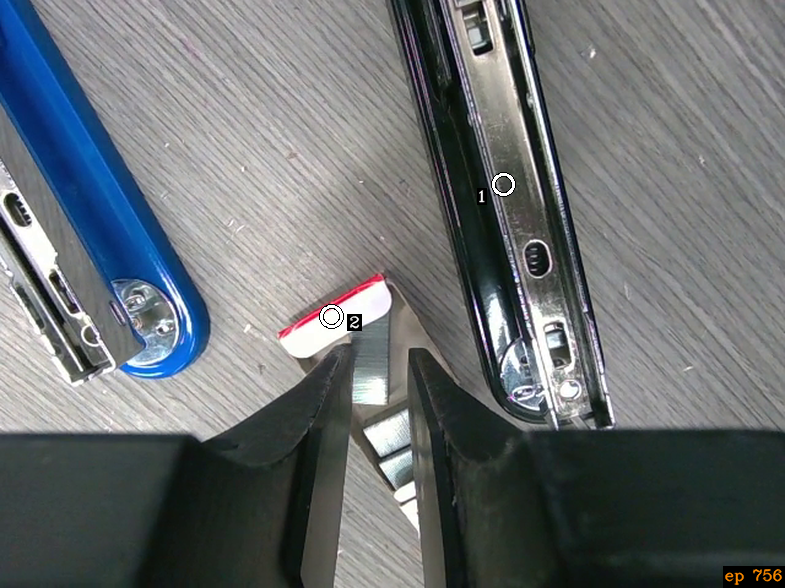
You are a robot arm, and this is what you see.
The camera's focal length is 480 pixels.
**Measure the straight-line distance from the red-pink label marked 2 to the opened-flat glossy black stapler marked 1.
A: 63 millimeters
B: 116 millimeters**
A

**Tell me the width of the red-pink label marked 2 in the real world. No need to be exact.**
11 millimeters

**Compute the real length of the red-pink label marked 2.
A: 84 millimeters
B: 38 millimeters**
B

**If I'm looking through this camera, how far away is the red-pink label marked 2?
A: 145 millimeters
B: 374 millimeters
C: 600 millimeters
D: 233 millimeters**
A

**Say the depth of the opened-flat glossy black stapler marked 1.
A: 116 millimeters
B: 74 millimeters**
A

